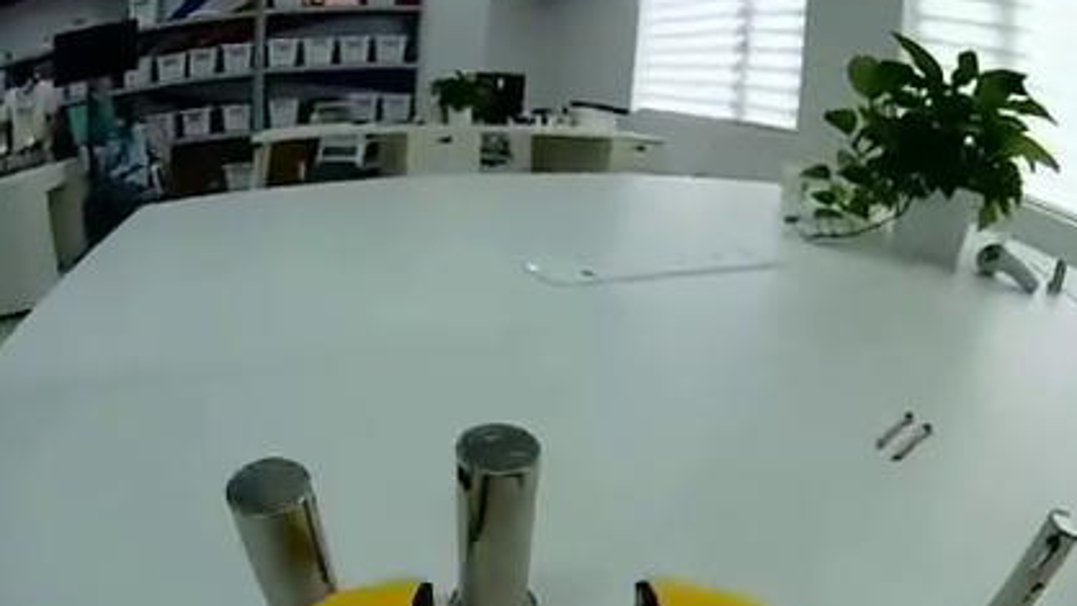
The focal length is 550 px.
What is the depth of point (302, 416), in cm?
23.7
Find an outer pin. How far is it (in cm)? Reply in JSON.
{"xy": [276, 537], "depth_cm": 10.0}
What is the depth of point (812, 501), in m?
0.20
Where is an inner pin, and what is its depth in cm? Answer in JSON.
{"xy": [498, 527], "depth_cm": 12.4}
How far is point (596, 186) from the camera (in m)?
0.92
